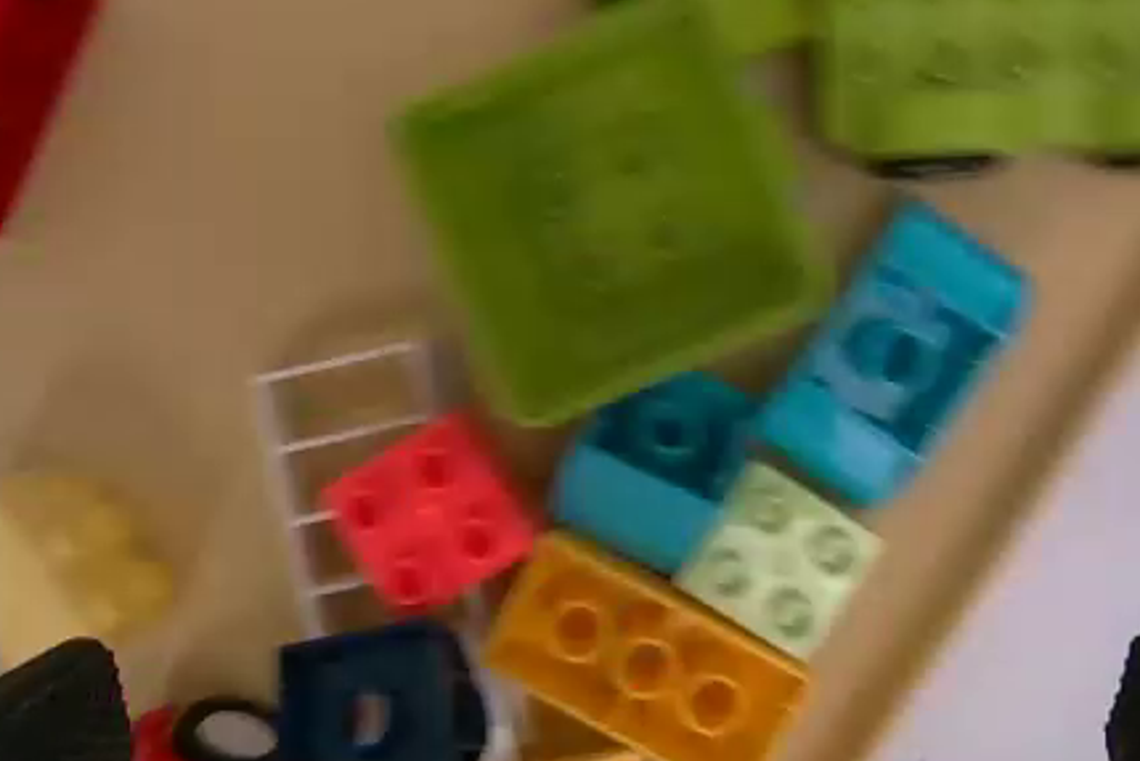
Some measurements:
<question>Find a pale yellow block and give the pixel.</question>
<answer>(33, 566)</answer>
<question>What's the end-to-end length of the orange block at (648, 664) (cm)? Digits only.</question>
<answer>6.4</answer>
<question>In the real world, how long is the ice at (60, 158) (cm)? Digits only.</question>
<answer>Not in this picture.</answer>
